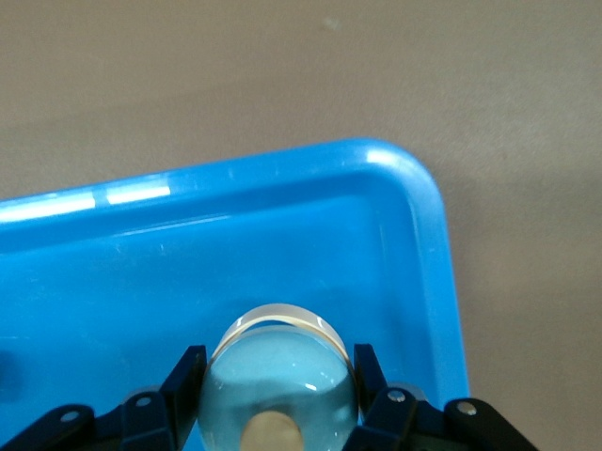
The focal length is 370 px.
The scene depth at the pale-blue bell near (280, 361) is 11.9 cm.
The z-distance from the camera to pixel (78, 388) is 20.1 cm.
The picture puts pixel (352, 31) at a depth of 18.3 cm.
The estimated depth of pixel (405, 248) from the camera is 16.8 cm.
